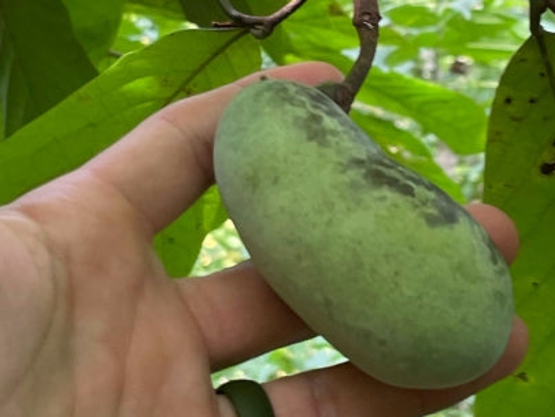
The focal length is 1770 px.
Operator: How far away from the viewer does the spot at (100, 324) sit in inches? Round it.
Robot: approx. 16 inches
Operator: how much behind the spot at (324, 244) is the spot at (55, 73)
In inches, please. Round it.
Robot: approx. 7 inches
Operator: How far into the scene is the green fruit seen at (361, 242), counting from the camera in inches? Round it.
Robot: approx. 14 inches
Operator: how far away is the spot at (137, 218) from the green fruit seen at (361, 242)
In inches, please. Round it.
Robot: approx. 3 inches
